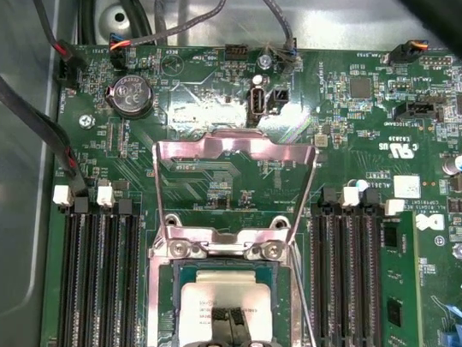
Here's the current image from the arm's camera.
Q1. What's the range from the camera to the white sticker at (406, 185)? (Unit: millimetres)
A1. 176mm.

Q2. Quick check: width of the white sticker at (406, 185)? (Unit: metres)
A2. 0.014m.

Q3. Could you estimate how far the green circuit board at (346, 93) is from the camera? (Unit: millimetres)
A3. 183mm.

